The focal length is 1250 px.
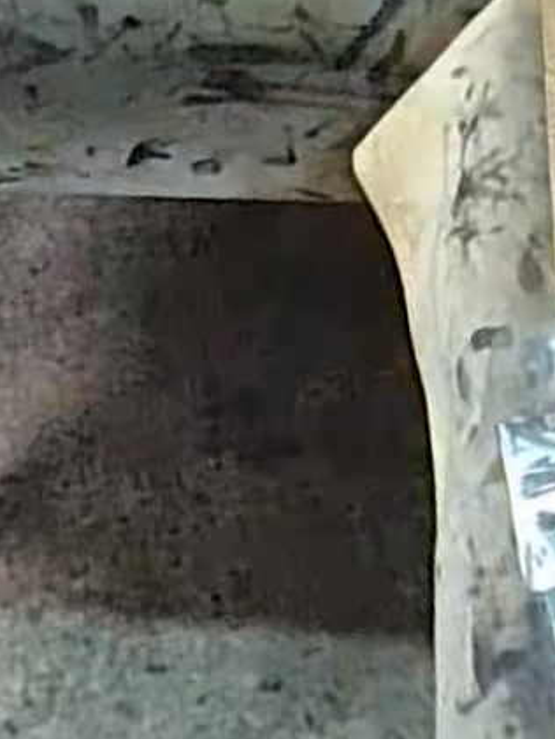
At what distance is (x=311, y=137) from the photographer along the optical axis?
2.635 feet

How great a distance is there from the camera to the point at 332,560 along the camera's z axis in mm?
1344

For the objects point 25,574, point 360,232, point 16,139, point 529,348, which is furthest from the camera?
point 360,232

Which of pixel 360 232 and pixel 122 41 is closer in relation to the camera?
pixel 122 41

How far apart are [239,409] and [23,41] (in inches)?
29.58

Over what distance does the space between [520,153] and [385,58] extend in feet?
0.557

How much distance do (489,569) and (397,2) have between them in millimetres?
361

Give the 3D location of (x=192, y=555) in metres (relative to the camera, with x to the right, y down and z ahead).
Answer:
(-0.091, 0.193, 1.366)

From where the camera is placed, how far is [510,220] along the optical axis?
1.951ft

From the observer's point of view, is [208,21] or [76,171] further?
[76,171]

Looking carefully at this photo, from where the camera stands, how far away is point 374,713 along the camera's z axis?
125.7cm

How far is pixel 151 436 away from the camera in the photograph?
1450mm

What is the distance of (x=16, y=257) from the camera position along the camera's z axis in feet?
5.219

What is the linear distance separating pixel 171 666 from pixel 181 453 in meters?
0.237

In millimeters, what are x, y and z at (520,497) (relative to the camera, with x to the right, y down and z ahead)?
(92, 47, 494)

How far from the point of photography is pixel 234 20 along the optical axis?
0.735 m

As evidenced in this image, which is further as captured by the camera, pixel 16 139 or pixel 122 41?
pixel 16 139

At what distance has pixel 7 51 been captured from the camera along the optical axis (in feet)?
2.497

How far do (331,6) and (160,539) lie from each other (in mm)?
780

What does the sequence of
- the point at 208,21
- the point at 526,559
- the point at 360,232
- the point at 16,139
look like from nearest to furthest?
1. the point at 526,559
2. the point at 208,21
3. the point at 16,139
4. the point at 360,232

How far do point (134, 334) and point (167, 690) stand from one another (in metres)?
0.429

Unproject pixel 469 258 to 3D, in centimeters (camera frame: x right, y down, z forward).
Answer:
(9.3, -5.4, 60.8)

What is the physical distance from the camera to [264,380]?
1.466 meters
